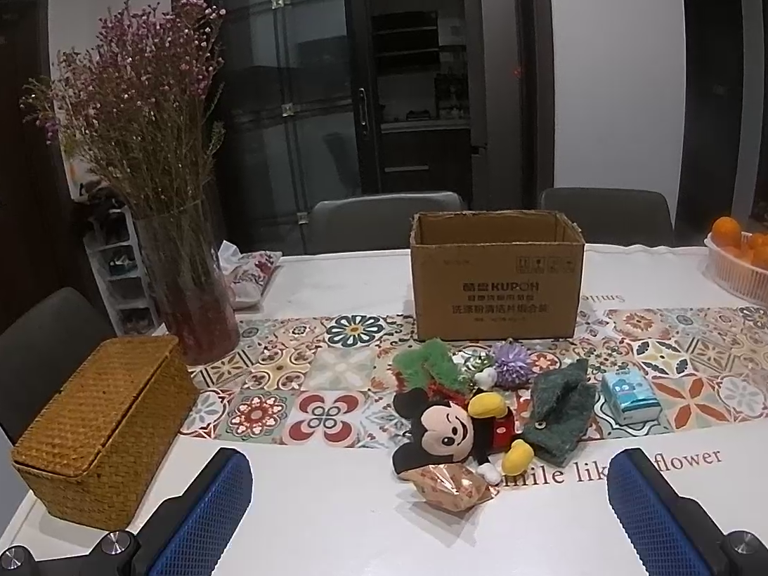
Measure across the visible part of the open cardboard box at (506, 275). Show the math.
Actual size ≈ 23.5 cm
Edges: (411, 277), (582, 274)
Size in pixels = √((582 - 411)² + (277 - 274)²) = 171 px
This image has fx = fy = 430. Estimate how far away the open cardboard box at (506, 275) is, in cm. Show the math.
Distance = focal length · actual size / size in pixels = 430 · 23.5 / 171 = 59.1 cm
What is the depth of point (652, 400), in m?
0.452
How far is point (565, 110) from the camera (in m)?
1.493
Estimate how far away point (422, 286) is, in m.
0.585
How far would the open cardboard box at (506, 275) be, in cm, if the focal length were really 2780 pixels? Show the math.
Distance = focal length · actual size / size in pixels = 2780 · 23.5 / 171 = 382.0 cm
